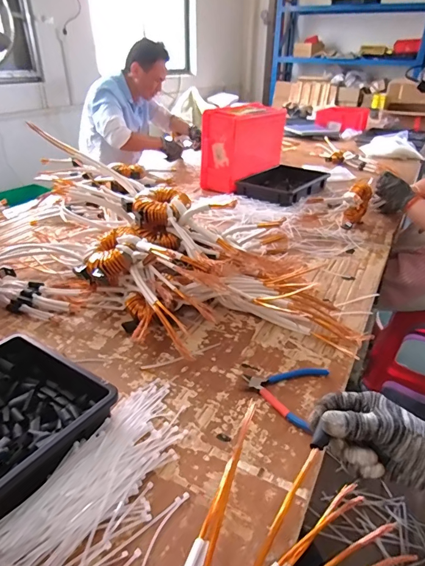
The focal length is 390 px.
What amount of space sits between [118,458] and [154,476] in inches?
2.03

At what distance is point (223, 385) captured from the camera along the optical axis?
2.098 feet

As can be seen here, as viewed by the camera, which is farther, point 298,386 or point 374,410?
point 298,386

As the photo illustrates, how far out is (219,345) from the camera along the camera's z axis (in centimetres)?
72.8

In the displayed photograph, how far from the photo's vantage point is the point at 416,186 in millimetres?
1415

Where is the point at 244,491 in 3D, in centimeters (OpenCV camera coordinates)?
(4.0, 26.0, 48.2)

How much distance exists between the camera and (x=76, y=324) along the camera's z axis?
0.784 metres

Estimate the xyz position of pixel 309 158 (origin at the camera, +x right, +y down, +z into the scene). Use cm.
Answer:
(52.8, -67.7, 209.2)

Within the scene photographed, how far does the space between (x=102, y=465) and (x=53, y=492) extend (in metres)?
0.062

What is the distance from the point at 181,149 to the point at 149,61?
1.492ft

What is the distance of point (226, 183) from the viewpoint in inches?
59.16

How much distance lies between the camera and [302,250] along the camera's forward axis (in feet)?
3.552

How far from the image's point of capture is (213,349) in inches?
28.19

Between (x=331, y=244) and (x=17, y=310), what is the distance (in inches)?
32.79

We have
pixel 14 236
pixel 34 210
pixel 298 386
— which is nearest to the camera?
pixel 298 386

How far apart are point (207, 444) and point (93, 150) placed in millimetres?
1616

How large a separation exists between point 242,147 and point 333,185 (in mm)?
441

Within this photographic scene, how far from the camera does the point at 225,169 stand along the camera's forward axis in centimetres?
148.6

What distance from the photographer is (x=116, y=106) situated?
166.8cm

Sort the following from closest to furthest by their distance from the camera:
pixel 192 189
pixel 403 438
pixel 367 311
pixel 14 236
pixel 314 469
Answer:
pixel 403 438, pixel 314 469, pixel 367 311, pixel 14 236, pixel 192 189

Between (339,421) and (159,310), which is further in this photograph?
(159,310)

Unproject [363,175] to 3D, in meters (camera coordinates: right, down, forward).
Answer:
(0.716, -0.508, 1.829)
